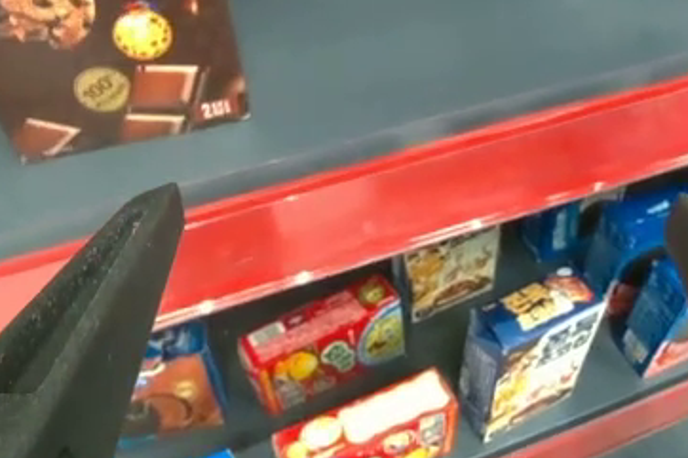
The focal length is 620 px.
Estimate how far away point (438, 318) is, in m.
0.69
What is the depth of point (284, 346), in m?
0.58
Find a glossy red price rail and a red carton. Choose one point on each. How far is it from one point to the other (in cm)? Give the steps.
Glossy red price rail: pixel (291, 232), depth ≈ 25.6 cm
Red carton: pixel (333, 337), depth ≈ 59.6 cm
Gap in the image plane ≈ 9.4 cm
Depth gap = 59.6 - 25.6 = 34.0 cm
Total distance = √(gap in the image plane² + depth gap²) = √(9.4² + 34.0²) = 35.3 cm
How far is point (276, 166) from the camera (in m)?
0.26
